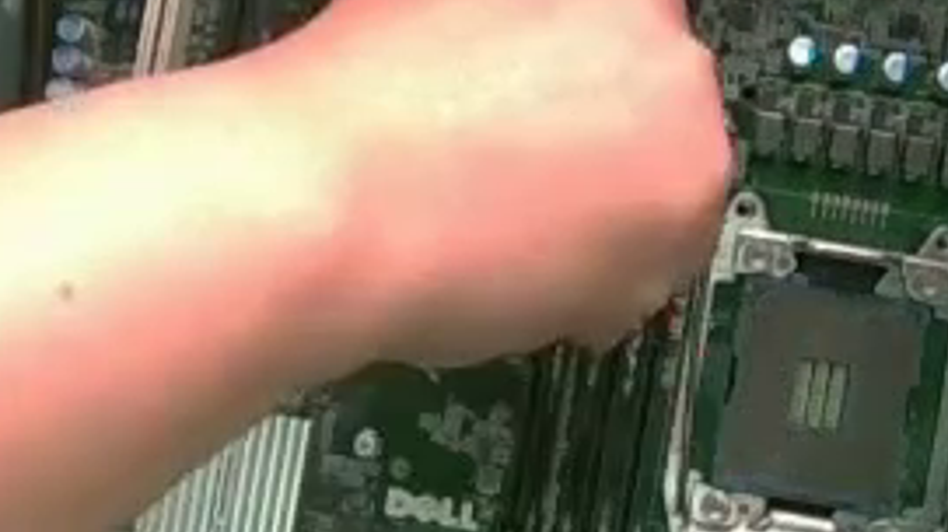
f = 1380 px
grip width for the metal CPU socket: 4.8 centimeters
